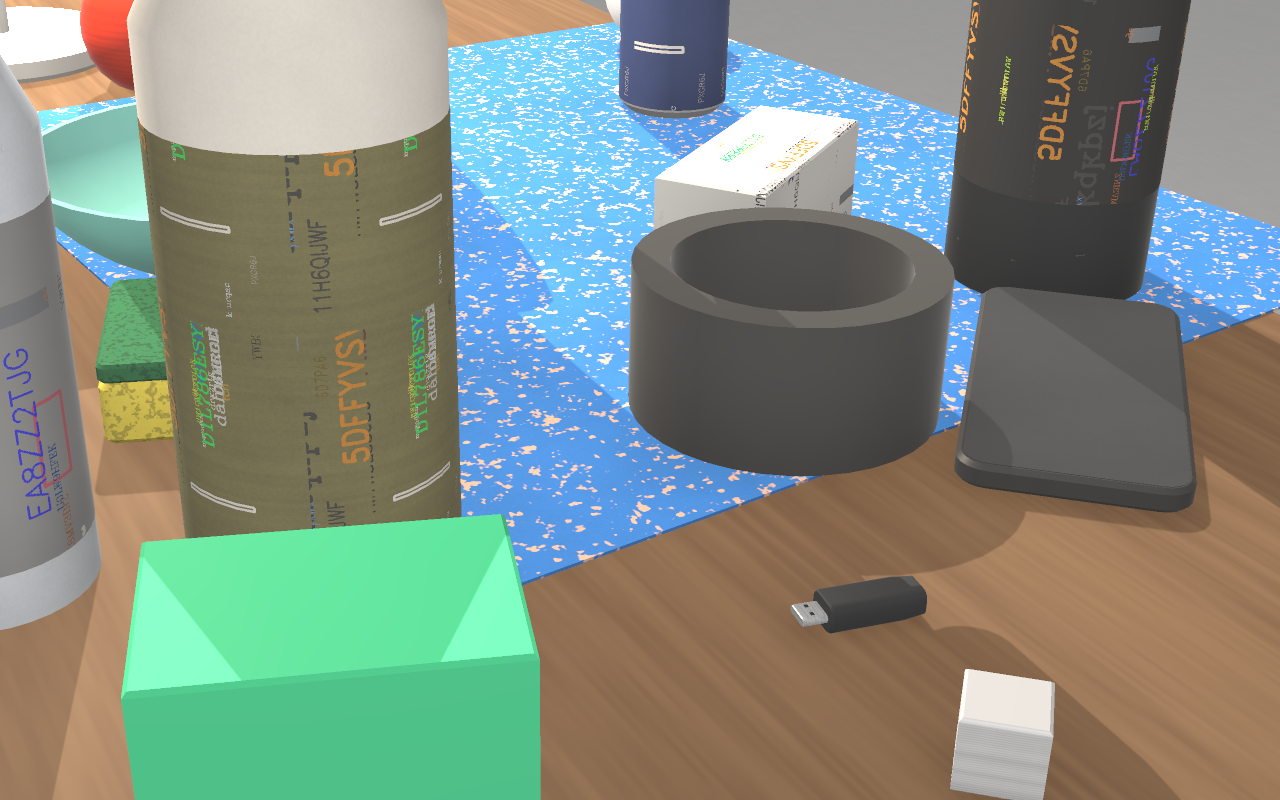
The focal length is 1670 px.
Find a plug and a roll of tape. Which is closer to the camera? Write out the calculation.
Plug: at (863, 604), depth ≈ 42.3 cm
Roll of tape: at (784, 361), depth ≈ 48.0 cm
Depths: 42.3 < 48.0
Closer: plug
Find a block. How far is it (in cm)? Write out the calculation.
Pixel: (1003, 736)
Edge pixels: (957, 730), (1051, 742)
Apparent size = √((1051 - 957)² + (742 - 730)²) = 95 px
True size ≈ 2.0 cm
Depth = focal length · true size / apparent size = 1670 · 2.0 / 95 = 35.2 cm
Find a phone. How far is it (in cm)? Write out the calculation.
Pixel: (1078, 401)
Edge pixels: (967, 381), (1188, 412)
Apparent size = √((1188 - 967)² + (412 - 381)²) = 223 px
True size ≈ 6.8 cm
Depth = focal length · true size / apparent size = 1670 · 6.8 / 223 = 50.9 cm
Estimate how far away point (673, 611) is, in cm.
43.2
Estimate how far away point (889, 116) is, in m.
0.83
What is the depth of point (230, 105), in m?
0.34
